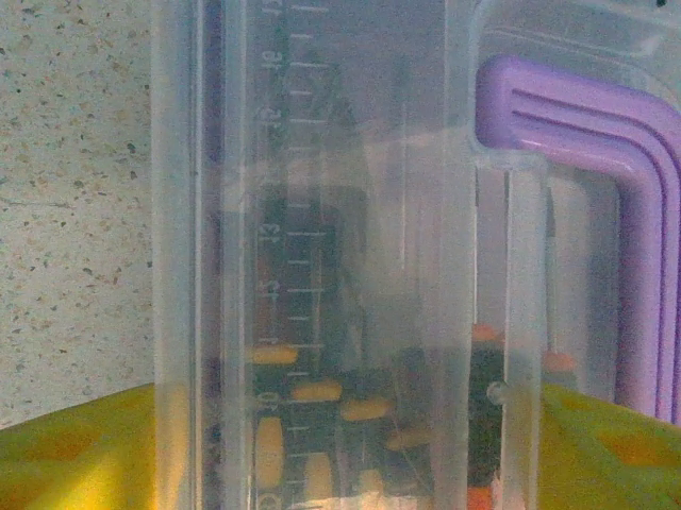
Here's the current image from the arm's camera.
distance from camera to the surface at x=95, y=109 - 175 mm
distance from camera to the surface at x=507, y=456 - 90 mm
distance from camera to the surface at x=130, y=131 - 178 mm
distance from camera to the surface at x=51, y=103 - 170 mm
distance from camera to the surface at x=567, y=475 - 73 mm
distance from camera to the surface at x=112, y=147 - 177 mm
